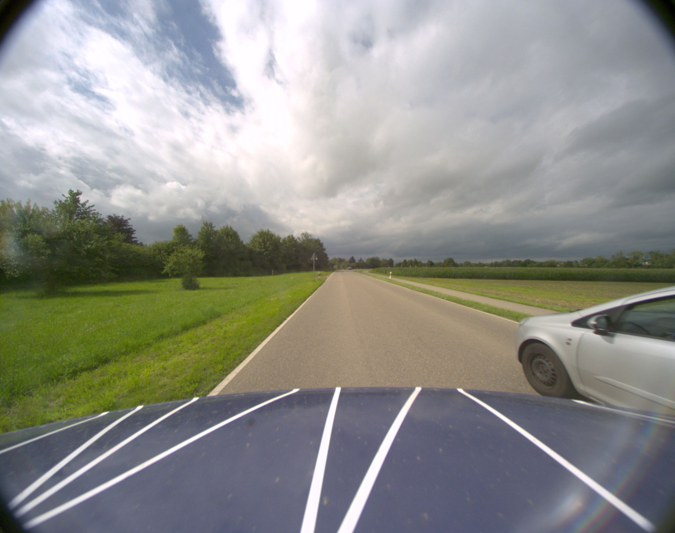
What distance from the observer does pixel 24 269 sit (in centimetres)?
1666

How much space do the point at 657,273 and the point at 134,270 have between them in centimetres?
9822

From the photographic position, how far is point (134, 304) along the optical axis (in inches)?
520

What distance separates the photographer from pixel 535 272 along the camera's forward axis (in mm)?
53703

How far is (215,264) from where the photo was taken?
43.8m

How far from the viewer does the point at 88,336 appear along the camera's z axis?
6780mm

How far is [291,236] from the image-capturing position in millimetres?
69884

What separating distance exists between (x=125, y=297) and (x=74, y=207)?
74.8ft

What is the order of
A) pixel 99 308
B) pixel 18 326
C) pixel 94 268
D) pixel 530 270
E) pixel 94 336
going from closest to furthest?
pixel 94 336 → pixel 18 326 → pixel 99 308 → pixel 94 268 → pixel 530 270

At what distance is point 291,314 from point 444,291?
651 inches

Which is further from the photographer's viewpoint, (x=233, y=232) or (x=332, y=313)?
(x=233, y=232)

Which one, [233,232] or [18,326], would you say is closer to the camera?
[18,326]

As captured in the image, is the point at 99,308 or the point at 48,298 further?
the point at 48,298

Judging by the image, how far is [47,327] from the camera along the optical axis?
28.9 feet

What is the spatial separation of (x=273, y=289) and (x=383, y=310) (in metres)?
11.4

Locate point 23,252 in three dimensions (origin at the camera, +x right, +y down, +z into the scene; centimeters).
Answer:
(-2256, -117, 1698)

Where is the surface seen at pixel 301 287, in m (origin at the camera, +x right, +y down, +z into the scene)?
(-3.10, 1.53, 19.88)

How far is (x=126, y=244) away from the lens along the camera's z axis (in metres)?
36.6

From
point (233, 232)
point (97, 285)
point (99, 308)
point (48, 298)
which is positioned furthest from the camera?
point (233, 232)

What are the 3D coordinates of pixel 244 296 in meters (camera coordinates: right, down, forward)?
(-5.54, 1.61, 13.86)

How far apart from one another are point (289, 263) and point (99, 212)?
123 ft

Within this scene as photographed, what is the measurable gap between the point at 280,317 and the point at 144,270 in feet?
127

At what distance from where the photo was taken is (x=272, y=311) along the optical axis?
936 cm
